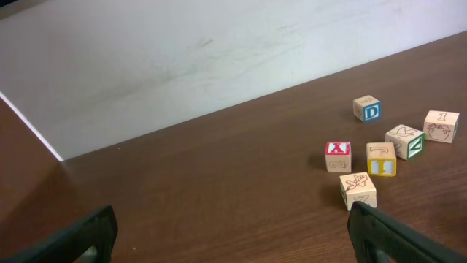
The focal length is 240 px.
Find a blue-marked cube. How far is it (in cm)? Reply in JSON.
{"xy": [367, 105], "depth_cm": 38.5}
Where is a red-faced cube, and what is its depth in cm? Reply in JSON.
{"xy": [338, 153], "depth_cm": 31.4}
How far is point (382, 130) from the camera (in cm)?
36.9
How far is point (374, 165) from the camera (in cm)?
29.3
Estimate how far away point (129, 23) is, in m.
0.526
